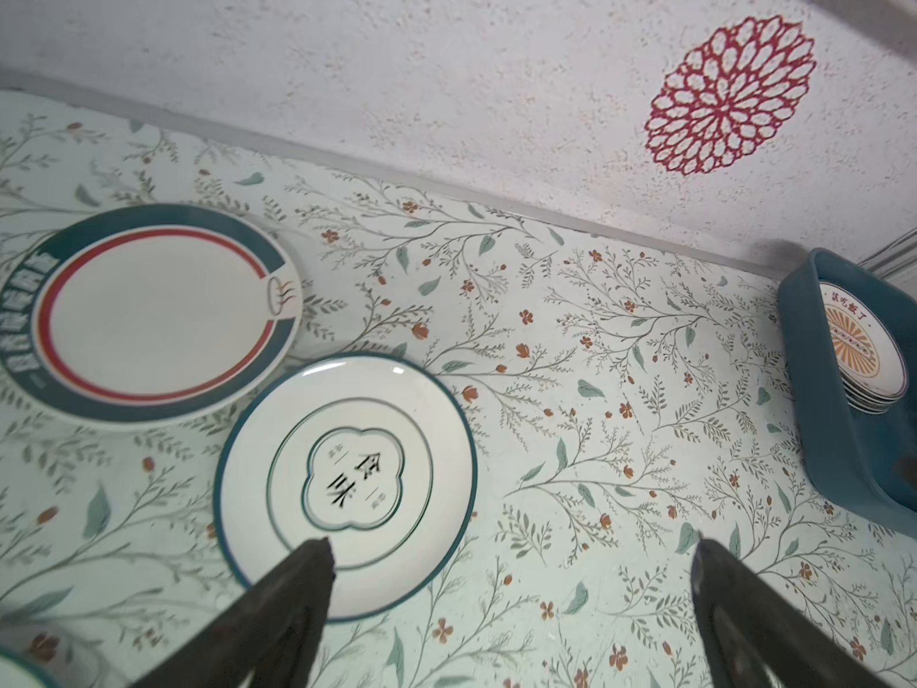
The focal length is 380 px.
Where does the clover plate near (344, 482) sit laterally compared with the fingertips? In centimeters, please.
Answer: 12.2cm left
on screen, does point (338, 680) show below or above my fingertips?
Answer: below
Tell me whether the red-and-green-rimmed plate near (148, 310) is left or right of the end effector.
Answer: left
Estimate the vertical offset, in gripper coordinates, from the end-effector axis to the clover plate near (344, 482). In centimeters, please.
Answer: 13.2cm down
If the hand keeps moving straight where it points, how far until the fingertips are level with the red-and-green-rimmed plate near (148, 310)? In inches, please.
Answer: 8.5in
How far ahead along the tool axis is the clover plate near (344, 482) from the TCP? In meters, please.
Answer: 0.156m
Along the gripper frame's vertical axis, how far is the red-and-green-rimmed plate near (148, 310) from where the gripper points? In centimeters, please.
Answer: 2.4cm down
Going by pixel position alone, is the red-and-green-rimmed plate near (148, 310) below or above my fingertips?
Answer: above
